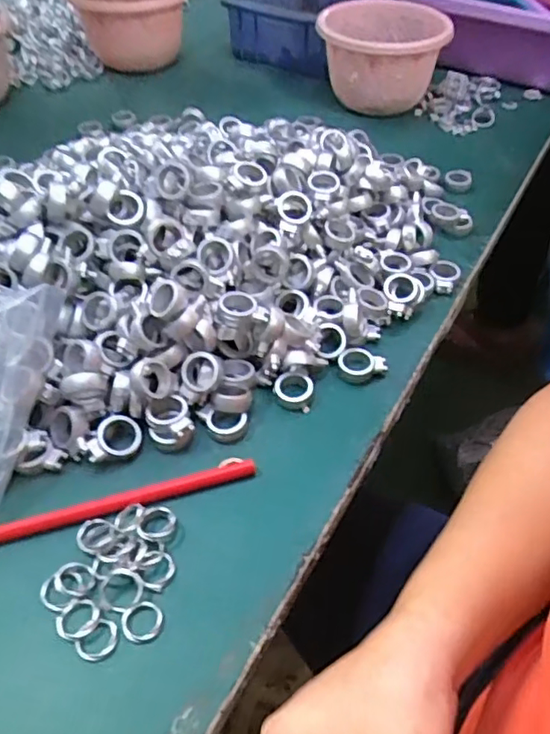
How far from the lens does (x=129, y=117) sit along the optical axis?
0.674m

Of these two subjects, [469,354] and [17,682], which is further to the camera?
[469,354]

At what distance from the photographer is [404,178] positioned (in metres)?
0.517

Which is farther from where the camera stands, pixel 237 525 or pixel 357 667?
pixel 237 525

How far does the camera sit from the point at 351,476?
14.05 inches

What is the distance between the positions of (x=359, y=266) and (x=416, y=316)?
2.30 inches

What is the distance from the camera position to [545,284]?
1187 millimetres

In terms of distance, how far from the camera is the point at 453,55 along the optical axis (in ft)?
2.179

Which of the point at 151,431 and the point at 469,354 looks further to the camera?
the point at 469,354

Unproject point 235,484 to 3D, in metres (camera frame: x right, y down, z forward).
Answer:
(-0.023, 0.071, 0.354)

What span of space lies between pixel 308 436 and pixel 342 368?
0.057 m

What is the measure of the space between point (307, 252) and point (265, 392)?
0.120 meters

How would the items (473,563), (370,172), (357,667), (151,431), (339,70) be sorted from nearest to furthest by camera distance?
(357,667) < (473,563) < (151,431) < (370,172) < (339,70)

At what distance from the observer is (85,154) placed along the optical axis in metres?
0.522

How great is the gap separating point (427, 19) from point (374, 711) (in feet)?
2.204

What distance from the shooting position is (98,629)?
296 mm

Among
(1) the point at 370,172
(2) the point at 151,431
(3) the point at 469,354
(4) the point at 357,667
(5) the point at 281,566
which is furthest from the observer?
(3) the point at 469,354

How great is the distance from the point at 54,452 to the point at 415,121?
20.38 inches

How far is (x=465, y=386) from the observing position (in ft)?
4.307

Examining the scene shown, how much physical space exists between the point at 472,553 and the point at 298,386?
0.558ft

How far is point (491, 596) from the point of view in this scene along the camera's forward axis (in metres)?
0.258

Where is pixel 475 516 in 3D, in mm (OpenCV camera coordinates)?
(104, 77, 292)

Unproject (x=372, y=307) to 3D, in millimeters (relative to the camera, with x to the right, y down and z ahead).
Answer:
(73, -44, 431)
